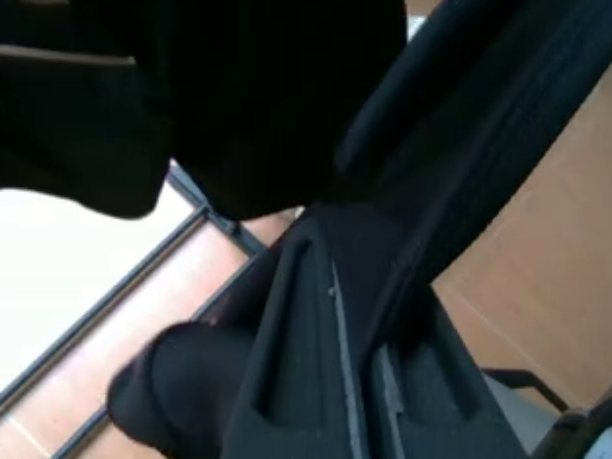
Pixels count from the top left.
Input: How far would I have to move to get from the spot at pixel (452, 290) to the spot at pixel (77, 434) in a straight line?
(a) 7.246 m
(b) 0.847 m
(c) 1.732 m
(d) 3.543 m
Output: b
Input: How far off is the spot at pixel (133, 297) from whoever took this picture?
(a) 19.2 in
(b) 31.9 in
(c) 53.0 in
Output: c
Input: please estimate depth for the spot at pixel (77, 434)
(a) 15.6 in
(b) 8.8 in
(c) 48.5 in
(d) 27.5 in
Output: c
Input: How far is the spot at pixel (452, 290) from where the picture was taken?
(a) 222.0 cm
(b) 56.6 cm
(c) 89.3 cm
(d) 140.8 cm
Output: d
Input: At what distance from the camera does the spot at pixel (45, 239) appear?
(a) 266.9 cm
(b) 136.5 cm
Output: b
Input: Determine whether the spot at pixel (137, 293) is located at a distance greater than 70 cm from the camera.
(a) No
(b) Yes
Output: b
